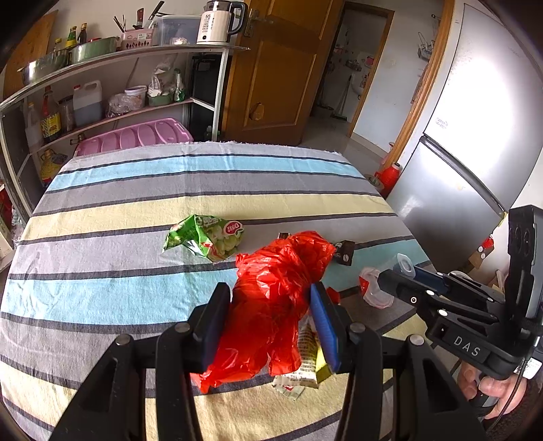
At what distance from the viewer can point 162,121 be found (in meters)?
0.832

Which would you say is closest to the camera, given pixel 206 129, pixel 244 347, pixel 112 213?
pixel 244 347

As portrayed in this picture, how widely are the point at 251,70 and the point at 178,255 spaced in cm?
115.9

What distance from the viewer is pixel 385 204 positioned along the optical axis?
32.8cm

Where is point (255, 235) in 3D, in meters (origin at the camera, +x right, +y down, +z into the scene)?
(-0.013, 0.003, 0.217)

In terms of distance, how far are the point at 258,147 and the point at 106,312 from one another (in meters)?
0.341

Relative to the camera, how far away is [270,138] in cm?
138.5

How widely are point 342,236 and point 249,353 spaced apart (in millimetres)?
193

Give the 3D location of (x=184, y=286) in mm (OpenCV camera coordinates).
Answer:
(-70, 45, 161)

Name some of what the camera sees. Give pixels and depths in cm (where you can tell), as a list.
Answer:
- metal shelf [169, 49]
- striped cloth [170, 190]: 23.7 cm
- pink tray [136, 136]: 70.3 cm
- grey fridge [458, 163]
- green snack packet [210, 236]: 16.5 cm
- crumpled red plastic bag [282, 265]: 11.0 cm

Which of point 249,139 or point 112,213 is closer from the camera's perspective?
point 112,213

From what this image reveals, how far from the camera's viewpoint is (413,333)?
0.166 m

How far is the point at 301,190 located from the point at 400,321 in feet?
0.707

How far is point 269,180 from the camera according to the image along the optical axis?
0.958ft

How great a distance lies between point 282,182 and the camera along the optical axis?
0.295 meters

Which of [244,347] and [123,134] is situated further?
[123,134]

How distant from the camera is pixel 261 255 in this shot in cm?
11.7

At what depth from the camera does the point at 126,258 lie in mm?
162
